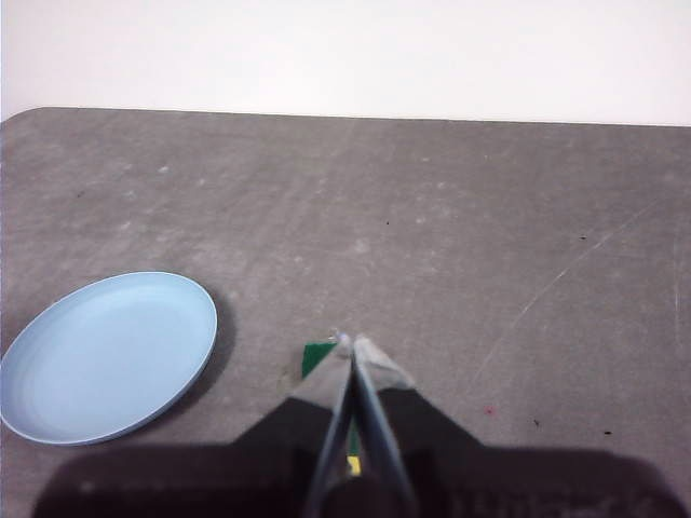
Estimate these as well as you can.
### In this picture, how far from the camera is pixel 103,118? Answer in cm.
~89.7 cm

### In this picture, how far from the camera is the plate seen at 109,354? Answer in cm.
~46.9 cm

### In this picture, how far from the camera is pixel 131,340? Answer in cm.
~48.1 cm

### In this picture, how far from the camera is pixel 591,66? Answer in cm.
~69.8 cm

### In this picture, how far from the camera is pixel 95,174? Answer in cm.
~74.2 cm

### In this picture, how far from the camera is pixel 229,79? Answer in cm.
~83.5 cm

